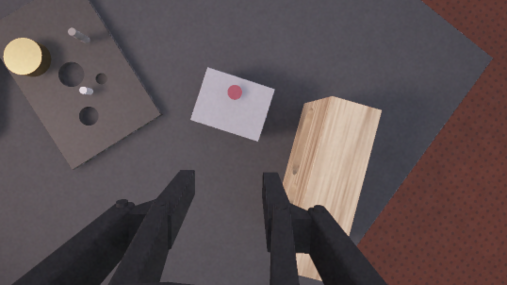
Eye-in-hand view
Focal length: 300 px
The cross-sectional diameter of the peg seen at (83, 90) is 1 cm.
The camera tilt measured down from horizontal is 84°.
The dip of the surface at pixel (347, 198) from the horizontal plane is 0°.
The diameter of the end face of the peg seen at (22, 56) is 5 cm.
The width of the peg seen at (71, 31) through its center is 1 cm.
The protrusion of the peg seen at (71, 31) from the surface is 4 cm.
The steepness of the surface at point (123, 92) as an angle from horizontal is 0°.
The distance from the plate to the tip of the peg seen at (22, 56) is 2 cm.
